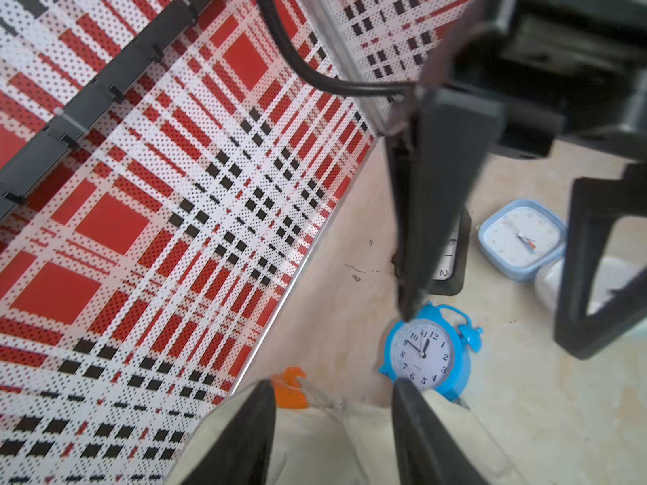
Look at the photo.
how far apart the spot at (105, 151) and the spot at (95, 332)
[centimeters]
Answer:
26.5 cm
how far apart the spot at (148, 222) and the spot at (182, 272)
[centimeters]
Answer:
10.4 cm
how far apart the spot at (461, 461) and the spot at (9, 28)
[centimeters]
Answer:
56.8 cm
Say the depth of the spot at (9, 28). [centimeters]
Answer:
33.6 cm
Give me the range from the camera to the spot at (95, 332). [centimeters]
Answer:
44.6 cm
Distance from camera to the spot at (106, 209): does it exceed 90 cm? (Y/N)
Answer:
N
